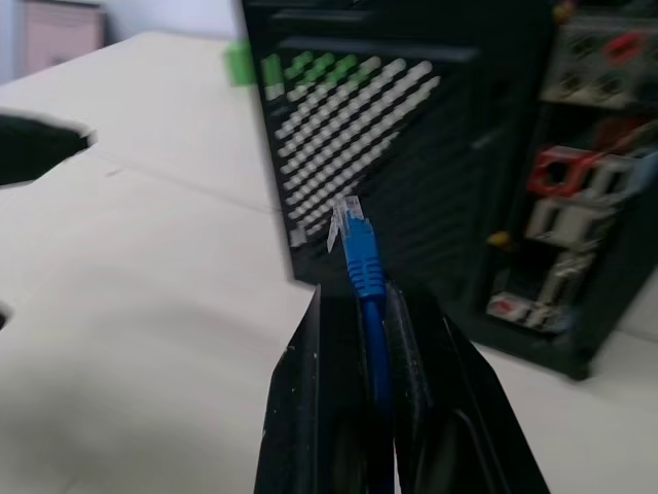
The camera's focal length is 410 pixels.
Prompt: What is the depth value of the surface at (305,247)? Roughly is fine.
Response: 268 mm

Prompt: In this image, is the surface at (509,412) over 40 mm away from the camera? Reply YES or NO.
Response: YES

Prompt: Determine the distance from the surface at (305,247) to the surface at (509,412). Roughly is fine.
Response: 213 mm

Prompt: What's the z-distance of the surface at (626,169) from the camera? Roughly is fine.
Response: 152 mm

Prompt: Of the surface at (407,383) and the surface at (557,197), which has the smaller depth?
Response: the surface at (407,383)

